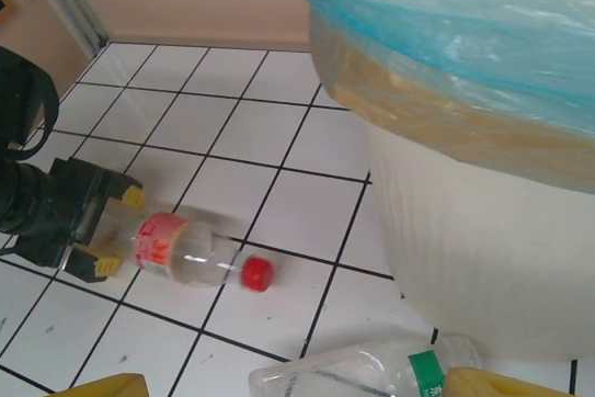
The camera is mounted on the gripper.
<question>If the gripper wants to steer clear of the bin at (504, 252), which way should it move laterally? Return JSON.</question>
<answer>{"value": "left"}</answer>
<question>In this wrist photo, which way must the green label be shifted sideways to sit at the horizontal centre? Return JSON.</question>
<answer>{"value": "left"}</answer>
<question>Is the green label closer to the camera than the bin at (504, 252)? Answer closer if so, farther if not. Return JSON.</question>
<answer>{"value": "farther"}</answer>
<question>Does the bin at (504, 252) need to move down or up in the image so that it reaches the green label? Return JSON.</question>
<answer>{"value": "down"}</answer>
